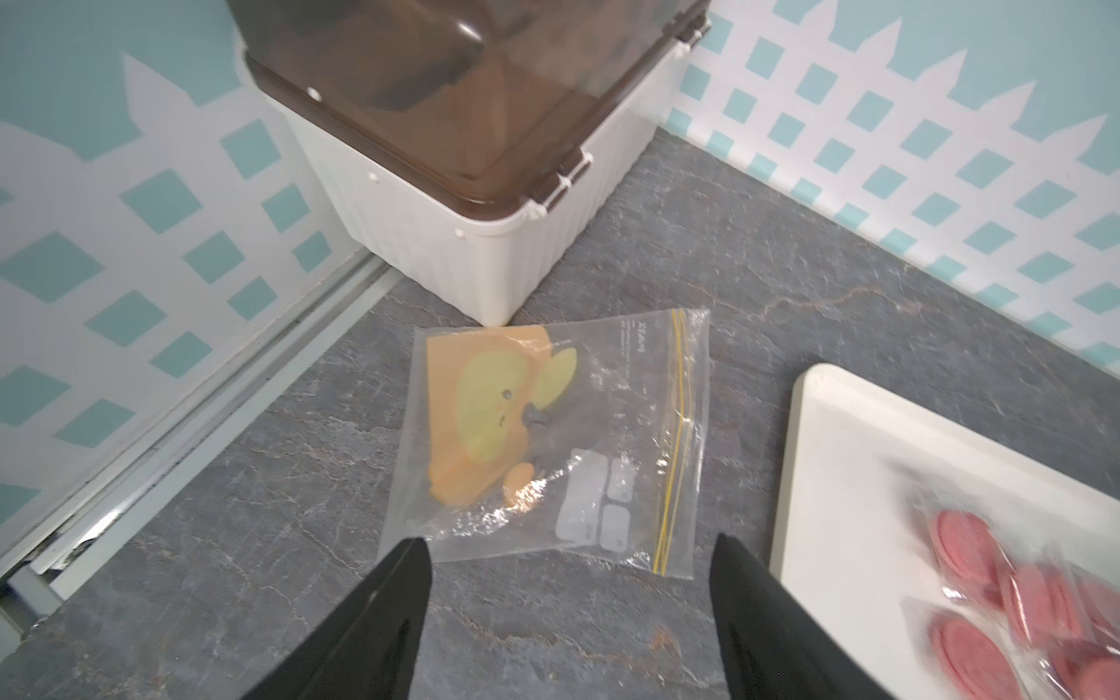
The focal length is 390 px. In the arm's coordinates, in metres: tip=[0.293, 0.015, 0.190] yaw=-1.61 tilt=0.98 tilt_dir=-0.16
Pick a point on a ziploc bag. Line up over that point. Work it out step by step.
Ziploc bag: pixel (550, 453)
Going straight down, the gripper lands at: (515, 565)
Error right in the picture ≈ 0.022 m
Error up in the picture ≈ 0.068 m
Picture right, in the arm's axes = (cos(yaw), sin(yaw)) = (cos(-1.61), sin(-1.61)) = (-0.039, -0.999)
Picture up, in the arm's axes = (-sin(yaw), cos(yaw)) = (0.999, -0.039)
Move = error right × picture right + error up × picture up = 0.022 × (-0.039, -0.999) + 0.068 × (0.999, -0.039) = (0.067, -0.025) m
Target = tip + move = (0.293, 0.015) + (0.067, -0.025) = (0.360, -0.010) m
Distance to move = √(0.067² + (-0.025)²) = 0.072 m
Lined up already (within 0.02 m)? 0.072 ≥ 0.02, so no
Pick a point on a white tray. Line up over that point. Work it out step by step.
White tray: pixel (849, 560)
Going straight down, the gripper lands at: (515, 565)
Error right in the picture ≈ 0.237 m
Error up in the picture ≈ 0.002 m
Picture right, in the arm's axes = (cos(yaw), sin(yaw)) = (cos(-1.61), sin(-1.61)) = (-0.039, -0.999)
Picture up, in the arm's axes = (-sin(yaw), cos(yaw)) = (0.999, -0.039)
Move = error right × picture right + error up × picture up = 0.237 × (-0.039, -0.999) + 0.002 × (0.999, -0.039) = (-0.007, -0.237) m
Target = tip + move = (0.293, 0.015) + (-0.007, -0.237) = (0.286, -0.222) m
Distance to move = √((-0.007)² + (-0.237)²) = 0.237 m
Lined up already (within 0.02 m)? 0.237 ≥ 0.02, so no
